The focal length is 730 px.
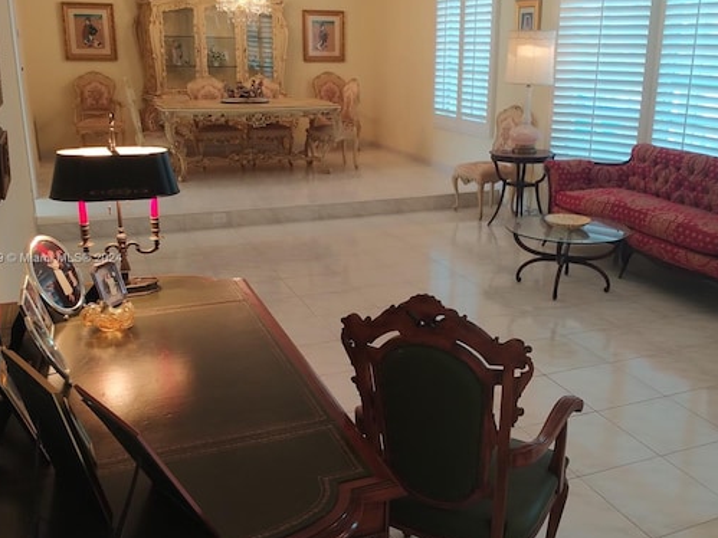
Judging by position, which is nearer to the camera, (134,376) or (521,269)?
(134,376)

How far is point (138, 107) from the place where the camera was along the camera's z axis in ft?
29.2

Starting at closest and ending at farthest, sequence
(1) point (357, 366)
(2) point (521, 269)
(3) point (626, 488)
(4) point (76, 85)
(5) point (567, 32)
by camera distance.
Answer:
(1) point (357, 366) < (3) point (626, 488) < (2) point (521, 269) < (5) point (567, 32) < (4) point (76, 85)

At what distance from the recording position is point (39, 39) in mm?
8441

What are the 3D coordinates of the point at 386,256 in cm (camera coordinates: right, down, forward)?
(21, -9, 542)

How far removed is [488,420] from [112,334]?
1.08 meters

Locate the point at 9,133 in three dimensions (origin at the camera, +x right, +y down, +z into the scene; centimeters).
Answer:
(-175, -68, 375)

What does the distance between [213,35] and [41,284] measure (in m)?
7.46

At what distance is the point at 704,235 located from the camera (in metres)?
4.25

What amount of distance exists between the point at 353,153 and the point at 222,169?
1.69 meters

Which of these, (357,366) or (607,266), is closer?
(357,366)

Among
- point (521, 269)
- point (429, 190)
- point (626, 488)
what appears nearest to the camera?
point (626, 488)

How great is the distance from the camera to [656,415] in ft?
10.1

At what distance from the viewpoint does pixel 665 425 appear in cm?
300

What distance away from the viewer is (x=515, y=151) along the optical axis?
6099mm

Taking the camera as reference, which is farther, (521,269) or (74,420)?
(521,269)

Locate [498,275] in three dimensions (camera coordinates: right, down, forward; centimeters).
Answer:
(97, 5, 501)

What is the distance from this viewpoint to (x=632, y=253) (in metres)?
4.96

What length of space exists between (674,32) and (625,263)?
70.7 inches

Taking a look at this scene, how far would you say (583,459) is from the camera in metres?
2.76

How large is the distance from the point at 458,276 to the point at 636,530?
9.05ft

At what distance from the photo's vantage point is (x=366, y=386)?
5.90ft

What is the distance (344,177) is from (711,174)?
4.02 meters
